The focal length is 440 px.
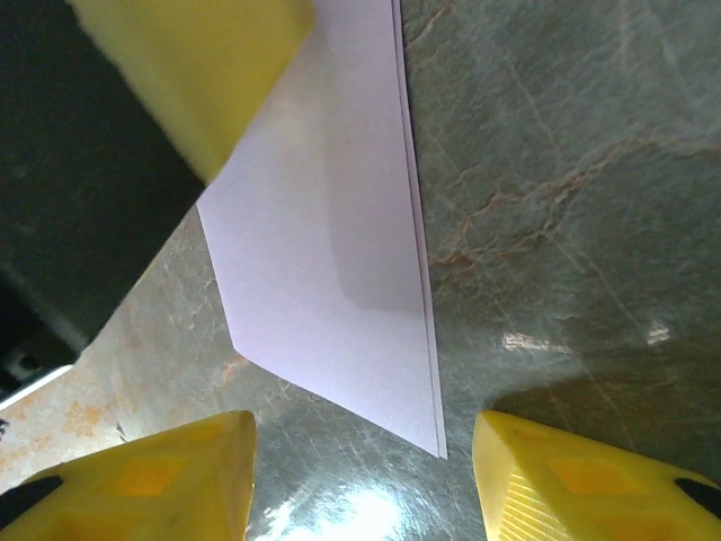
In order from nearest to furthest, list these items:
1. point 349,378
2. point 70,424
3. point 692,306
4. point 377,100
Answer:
point 692,306
point 377,100
point 349,378
point 70,424

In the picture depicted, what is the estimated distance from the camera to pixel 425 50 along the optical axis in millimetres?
70

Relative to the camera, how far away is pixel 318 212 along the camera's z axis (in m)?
0.105

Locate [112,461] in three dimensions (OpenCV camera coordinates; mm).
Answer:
(-40, 31, 69)

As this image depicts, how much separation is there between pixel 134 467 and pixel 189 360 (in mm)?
173

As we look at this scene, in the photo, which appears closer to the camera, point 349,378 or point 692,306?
point 692,306

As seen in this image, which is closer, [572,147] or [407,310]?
[572,147]

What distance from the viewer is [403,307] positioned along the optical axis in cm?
9.6

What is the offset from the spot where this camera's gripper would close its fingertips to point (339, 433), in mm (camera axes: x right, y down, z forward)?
(-8, 18, 47)

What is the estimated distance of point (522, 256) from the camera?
0.071m

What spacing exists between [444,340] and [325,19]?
0.067 meters

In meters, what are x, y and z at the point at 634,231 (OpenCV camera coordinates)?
(0.036, -0.005, 0.058)

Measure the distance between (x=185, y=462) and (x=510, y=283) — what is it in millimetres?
60

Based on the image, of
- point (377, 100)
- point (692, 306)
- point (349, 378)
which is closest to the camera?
point (692, 306)

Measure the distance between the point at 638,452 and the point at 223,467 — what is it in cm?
6.8

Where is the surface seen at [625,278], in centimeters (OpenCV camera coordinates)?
(3.6, 0.2, 6.1)

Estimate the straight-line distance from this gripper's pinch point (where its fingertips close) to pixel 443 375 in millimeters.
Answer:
20

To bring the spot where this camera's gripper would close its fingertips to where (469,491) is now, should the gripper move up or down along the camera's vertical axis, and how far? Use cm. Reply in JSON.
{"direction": "down", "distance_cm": 1.8}

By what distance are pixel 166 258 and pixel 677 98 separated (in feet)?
0.643

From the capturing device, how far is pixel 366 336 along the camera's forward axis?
11.0cm

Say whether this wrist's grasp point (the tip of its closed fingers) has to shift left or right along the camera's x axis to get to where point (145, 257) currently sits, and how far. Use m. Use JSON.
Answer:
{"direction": "left", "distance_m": 0.033}

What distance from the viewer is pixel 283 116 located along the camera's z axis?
102mm

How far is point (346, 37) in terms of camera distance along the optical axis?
80 mm

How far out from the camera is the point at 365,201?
92 mm

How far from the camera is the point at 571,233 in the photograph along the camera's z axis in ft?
0.210

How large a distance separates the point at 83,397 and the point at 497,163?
2.520ft

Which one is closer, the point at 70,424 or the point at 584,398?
the point at 584,398
